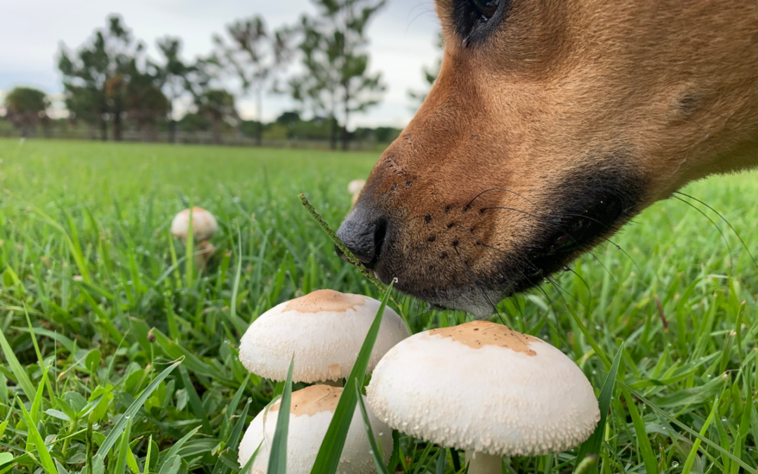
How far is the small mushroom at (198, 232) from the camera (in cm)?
33.3
